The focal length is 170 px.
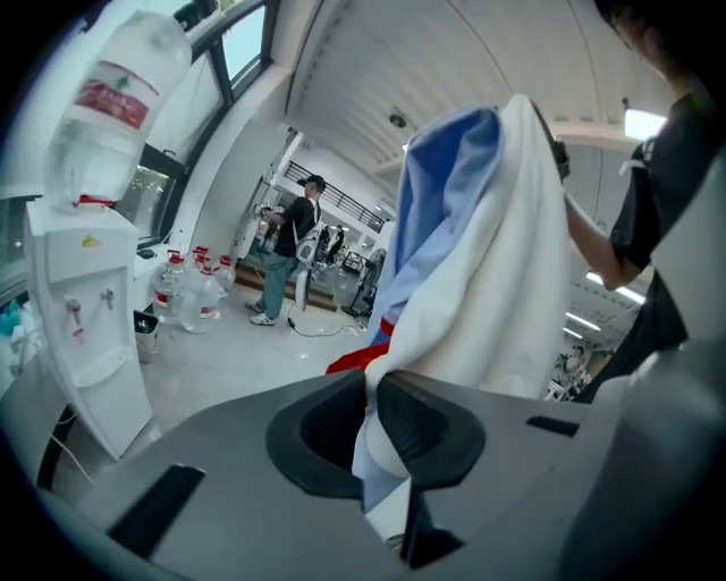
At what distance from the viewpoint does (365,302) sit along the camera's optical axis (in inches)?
139.01

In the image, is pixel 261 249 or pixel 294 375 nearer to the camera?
pixel 294 375

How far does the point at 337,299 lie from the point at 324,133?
327.6 centimetres

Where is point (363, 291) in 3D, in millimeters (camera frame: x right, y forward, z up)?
(-95, 3623, -61)

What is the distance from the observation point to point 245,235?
1.857 m

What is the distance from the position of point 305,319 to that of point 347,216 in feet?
19.420

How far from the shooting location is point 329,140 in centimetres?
246.6

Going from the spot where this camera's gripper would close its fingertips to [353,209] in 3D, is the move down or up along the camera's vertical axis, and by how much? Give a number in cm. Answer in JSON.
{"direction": "up", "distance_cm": 344.0}

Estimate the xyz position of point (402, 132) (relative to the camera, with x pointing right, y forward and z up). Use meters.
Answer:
(0.479, 1.897, 2.201)

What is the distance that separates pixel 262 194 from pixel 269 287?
3.587 feet

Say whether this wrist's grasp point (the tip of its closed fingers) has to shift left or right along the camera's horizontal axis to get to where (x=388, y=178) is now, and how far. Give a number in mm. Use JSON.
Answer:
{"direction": "right", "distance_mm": 409}

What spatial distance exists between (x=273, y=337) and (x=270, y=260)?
2.590 ft

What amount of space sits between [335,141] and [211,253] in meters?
2.753

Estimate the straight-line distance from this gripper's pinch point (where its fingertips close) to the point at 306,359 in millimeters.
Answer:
1630

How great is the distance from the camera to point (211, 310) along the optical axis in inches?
40.50

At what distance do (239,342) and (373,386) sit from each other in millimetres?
1591

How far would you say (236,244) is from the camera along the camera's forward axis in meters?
1.608

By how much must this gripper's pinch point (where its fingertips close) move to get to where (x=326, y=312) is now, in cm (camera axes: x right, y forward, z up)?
(-72.5, 275.9, -36.6)

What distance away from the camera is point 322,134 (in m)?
2.369

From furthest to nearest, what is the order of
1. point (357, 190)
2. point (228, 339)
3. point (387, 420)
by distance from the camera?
point (357, 190), point (228, 339), point (387, 420)

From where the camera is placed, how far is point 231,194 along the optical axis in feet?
4.252

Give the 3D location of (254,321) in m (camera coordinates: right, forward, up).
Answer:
(-1.146, 1.535, -0.340)

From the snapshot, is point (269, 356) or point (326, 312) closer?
point (269, 356)

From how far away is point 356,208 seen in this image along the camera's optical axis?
6974mm

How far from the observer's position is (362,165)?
2921mm

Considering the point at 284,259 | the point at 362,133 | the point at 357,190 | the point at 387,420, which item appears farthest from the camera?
the point at 357,190

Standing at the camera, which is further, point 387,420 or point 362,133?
point 362,133
